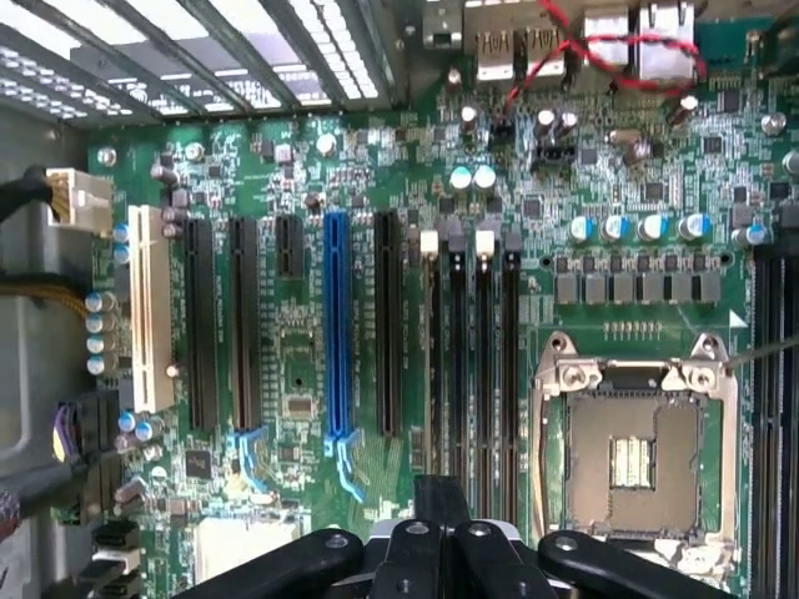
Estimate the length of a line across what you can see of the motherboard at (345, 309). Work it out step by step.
Real span ≈ 27.2 cm
Endpoints: (95, 311), (754, 307)
Span in the image = √((754 - 95)² + (311 - 307)²) = 659 px
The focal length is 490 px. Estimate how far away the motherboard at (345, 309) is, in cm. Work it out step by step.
Depth = focal length · real span / span in the image = 490 · 27.2 / 659 = 20.2 cm
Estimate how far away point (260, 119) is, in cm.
20.9
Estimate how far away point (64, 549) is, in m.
0.216
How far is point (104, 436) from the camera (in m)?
0.211
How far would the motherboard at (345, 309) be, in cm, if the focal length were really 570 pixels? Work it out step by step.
Depth = focal length · real span / span in the image = 570 · 27.2 / 659 = 23.5 cm
